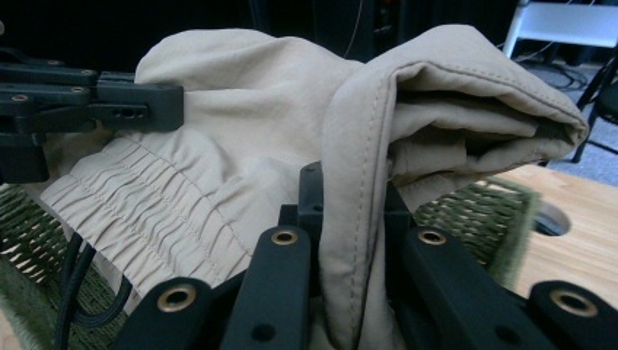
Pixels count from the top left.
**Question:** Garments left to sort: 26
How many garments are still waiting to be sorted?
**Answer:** There are 26 garments left to sort.

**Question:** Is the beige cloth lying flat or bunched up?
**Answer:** Bunched up

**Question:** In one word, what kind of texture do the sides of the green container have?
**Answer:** Woven

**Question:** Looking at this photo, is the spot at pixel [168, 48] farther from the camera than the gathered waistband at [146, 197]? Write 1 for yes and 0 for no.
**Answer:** 1

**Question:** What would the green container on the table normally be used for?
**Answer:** It is normally used for holding or storing things.

